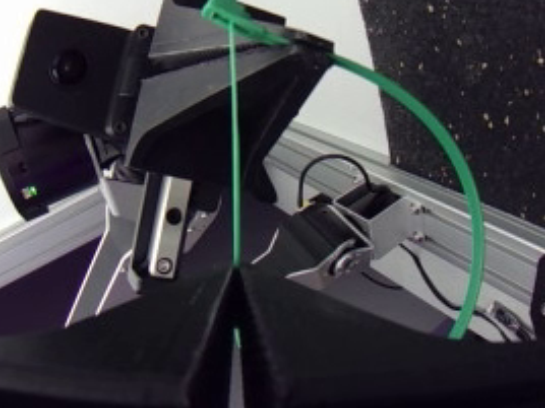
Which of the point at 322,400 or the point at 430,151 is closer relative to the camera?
the point at 322,400

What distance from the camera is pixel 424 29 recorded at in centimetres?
38.0

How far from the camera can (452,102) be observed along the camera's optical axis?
39.8 centimetres

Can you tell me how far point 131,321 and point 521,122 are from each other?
0.368m

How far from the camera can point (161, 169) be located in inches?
6.17

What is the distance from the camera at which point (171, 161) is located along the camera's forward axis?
15.6 centimetres

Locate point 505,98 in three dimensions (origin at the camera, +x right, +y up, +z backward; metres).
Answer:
(0.195, 0.082, -0.343)

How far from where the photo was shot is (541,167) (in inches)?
13.52

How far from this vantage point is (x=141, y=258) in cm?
18.0

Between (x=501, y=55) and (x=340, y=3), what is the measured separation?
214mm

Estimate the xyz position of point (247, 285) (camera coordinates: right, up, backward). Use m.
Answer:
(-0.005, -0.016, -0.090)

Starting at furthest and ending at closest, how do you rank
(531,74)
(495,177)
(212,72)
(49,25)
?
(495,177)
(531,74)
(49,25)
(212,72)

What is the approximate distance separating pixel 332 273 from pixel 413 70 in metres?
0.213

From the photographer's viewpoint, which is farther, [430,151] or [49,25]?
[430,151]

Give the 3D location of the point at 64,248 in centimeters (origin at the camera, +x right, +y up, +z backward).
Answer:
(-35.2, -8.3, -73.1)

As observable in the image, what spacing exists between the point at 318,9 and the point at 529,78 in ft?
0.946

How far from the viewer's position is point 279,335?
62mm

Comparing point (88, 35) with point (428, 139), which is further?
point (428, 139)

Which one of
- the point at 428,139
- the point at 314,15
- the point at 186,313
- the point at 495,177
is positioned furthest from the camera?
the point at 314,15

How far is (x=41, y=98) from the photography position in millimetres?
168

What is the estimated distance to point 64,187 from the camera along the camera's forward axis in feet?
0.751

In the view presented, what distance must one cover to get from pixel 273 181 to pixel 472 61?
23.63 inches

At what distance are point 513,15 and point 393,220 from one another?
0.860 ft
